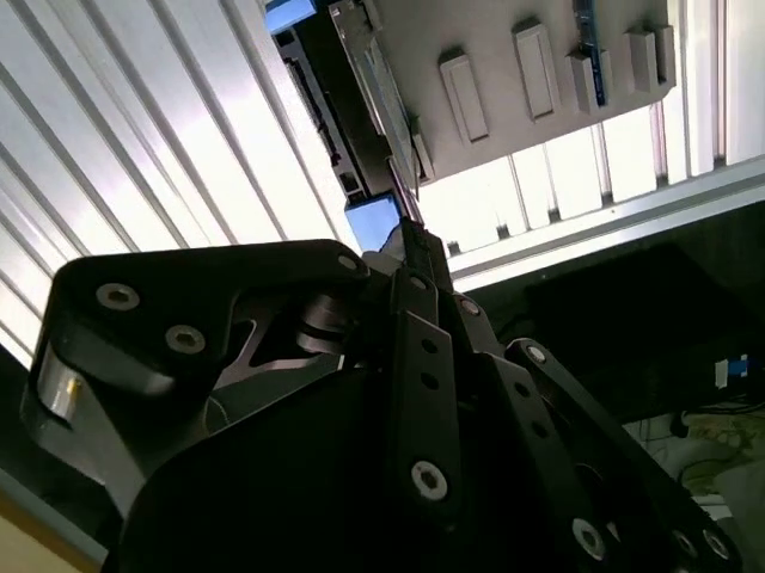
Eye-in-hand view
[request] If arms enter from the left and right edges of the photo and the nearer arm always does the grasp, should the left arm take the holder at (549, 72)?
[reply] no
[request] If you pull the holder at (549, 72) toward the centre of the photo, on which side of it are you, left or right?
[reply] left
